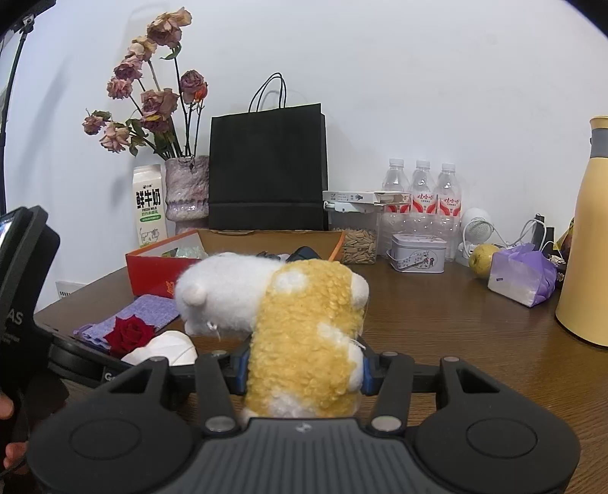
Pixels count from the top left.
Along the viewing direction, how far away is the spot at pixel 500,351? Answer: 258 millimetres
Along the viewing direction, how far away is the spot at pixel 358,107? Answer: 571 millimetres
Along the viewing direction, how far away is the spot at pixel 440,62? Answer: 488 millimetres
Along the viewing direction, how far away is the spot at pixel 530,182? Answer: 529 millimetres
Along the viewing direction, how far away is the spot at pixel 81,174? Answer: 757 millimetres
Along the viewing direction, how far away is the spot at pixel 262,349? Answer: 109 millimetres
